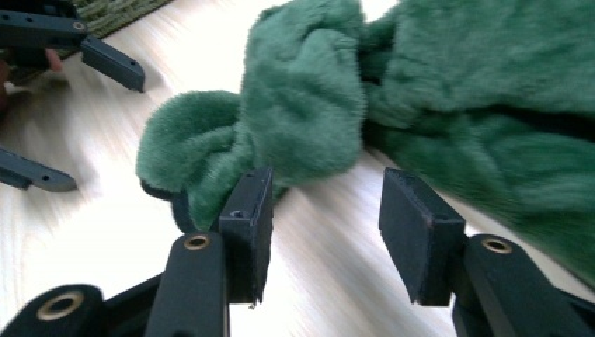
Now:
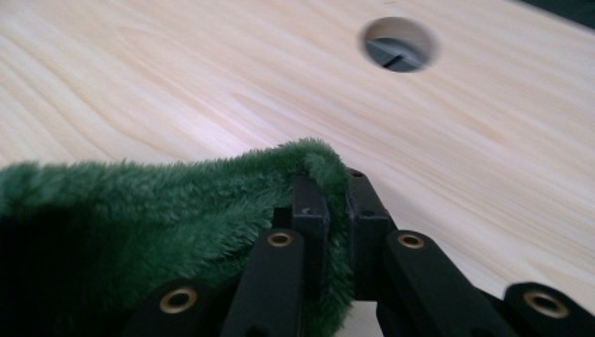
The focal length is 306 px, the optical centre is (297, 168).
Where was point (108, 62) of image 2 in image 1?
out of view
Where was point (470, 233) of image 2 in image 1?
out of view
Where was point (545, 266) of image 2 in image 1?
out of view
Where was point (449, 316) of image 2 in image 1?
on the gripper
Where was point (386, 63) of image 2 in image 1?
out of view
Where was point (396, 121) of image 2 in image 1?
out of view
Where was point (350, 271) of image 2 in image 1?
on the gripper
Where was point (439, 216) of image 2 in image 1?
out of view
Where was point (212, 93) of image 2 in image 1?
out of view
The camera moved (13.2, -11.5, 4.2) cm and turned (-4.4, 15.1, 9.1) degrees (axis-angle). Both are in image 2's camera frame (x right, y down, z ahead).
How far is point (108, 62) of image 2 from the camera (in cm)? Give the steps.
In image 1: out of view, so can't triangulate
Depth ≈ 19.8 cm
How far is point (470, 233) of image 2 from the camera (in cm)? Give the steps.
In image 1: out of view, so can't triangulate
Depth ≈ 14.9 cm
